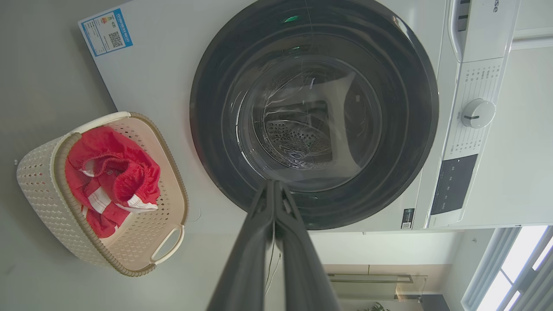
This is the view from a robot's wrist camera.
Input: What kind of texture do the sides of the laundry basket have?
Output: Perforated with many small holes
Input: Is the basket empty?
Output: No, the basket contains red fabric items.
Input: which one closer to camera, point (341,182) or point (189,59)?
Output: Point (189,59).
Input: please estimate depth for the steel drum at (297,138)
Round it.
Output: 48 cm.
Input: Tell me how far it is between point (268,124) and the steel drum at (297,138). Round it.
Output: 7 cm.
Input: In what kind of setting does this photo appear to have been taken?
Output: It appears to have been taken in an indoor laundry area.
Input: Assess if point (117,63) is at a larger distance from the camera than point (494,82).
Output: Yes.
